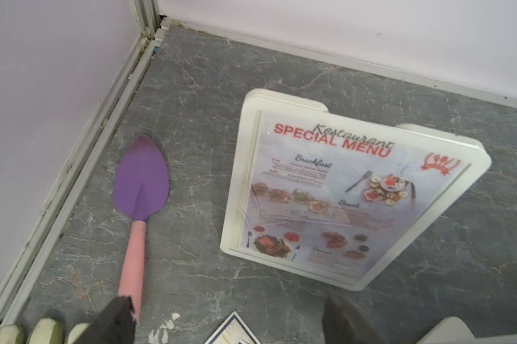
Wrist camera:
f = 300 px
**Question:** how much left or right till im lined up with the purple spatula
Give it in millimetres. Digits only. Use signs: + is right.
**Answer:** -107

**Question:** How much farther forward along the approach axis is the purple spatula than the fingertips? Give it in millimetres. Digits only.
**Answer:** 262

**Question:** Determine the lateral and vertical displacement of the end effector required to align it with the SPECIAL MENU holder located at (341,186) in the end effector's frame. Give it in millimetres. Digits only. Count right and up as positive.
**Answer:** [97, -50]

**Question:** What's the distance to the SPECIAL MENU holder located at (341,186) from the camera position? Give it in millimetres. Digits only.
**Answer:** 243

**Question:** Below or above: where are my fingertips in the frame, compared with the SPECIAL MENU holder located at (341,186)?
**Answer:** below

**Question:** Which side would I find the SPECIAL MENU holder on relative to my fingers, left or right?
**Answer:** right

